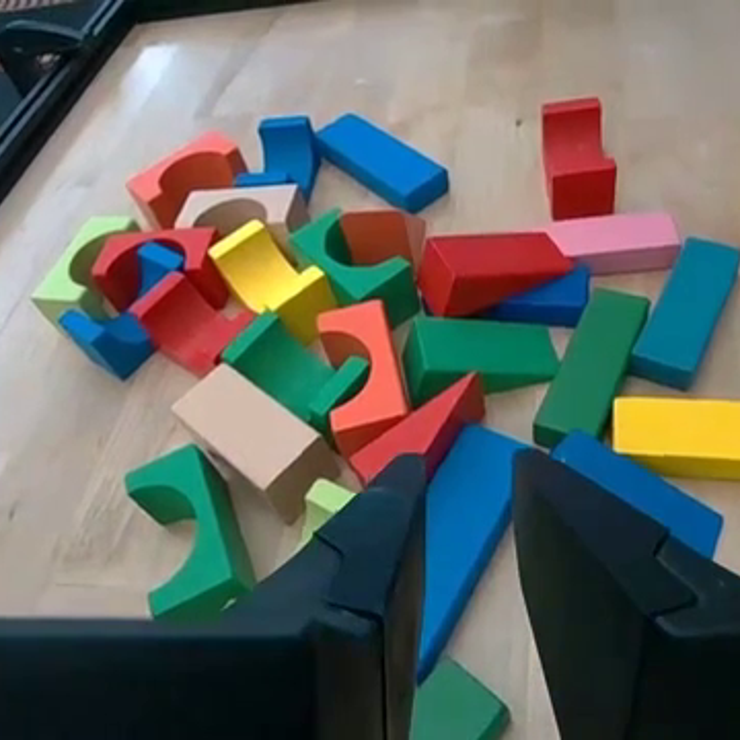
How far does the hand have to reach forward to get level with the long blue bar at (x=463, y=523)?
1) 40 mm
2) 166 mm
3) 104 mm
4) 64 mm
3
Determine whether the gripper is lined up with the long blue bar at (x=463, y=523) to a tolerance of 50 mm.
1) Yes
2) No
2
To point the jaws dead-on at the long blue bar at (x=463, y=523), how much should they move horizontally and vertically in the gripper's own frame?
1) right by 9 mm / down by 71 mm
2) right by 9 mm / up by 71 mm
1
